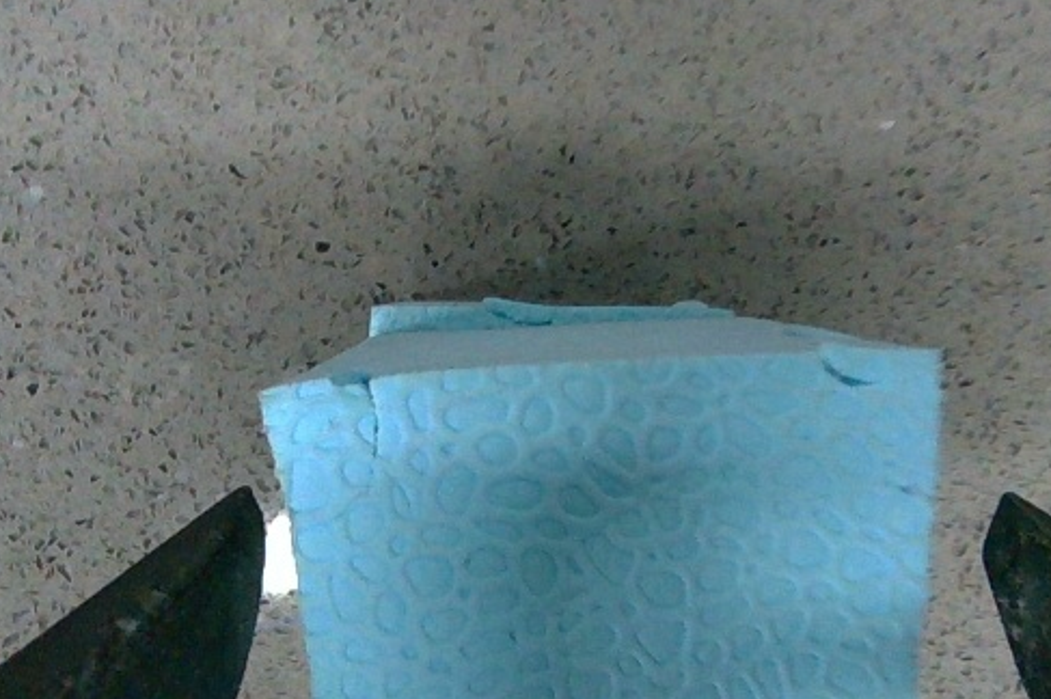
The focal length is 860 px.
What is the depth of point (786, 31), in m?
0.20
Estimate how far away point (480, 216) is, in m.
0.19
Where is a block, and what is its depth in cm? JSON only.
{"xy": [613, 544], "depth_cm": 7.5}
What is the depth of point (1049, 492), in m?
0.21
